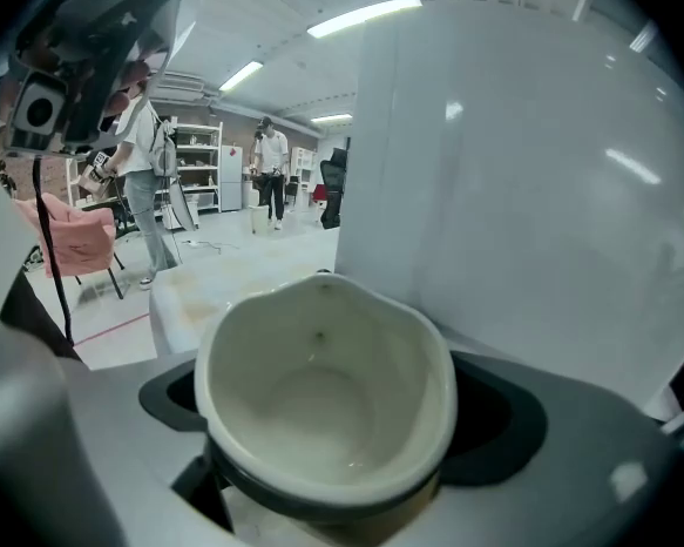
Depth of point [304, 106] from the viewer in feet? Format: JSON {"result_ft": 10.8}
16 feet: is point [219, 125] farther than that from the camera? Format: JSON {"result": false}
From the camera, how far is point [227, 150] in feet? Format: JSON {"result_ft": 9.7}
